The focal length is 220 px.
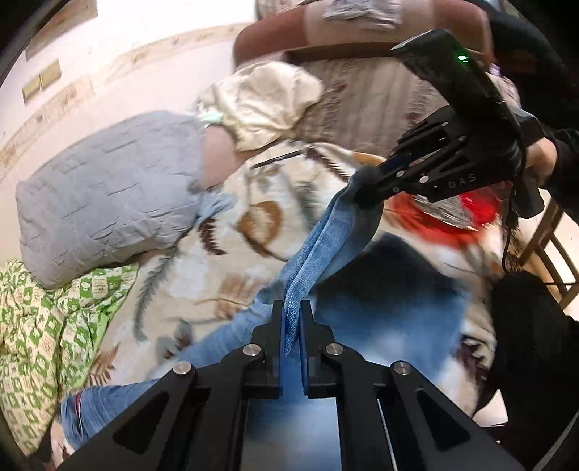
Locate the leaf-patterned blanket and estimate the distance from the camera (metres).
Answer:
(253, 225), 0.425 metres

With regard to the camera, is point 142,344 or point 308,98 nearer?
point 142,344

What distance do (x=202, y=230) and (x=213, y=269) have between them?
120 millimetres

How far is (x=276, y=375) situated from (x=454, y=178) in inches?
5.74

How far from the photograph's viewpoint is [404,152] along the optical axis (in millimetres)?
174

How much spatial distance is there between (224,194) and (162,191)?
0.170m

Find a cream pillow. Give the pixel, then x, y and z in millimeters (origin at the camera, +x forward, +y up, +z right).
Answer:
(261, 101), at (603, 476, -88)

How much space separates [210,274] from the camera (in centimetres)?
37.0

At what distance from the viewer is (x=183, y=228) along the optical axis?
0.432m

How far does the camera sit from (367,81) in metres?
0.468

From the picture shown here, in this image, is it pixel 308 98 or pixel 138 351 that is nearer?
pixel 138 351

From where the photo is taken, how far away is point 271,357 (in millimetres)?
79

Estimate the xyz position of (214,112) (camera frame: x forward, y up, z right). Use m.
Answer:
(0.594, 0.443, -0.238)

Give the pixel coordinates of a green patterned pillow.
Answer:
(43,319)

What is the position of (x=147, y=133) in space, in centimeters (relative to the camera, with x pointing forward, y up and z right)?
(40.3, 27.6, -33.7)

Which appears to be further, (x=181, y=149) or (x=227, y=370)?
(x=181, y=149)

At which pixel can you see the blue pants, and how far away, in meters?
(318, 249), 0.163 meters

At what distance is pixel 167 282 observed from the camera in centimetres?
37.7

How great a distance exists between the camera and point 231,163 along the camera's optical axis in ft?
2.083

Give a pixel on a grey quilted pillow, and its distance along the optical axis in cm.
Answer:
[108, 188], 34.7 cm

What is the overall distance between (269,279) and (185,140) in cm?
42.4

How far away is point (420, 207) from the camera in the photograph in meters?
0.347
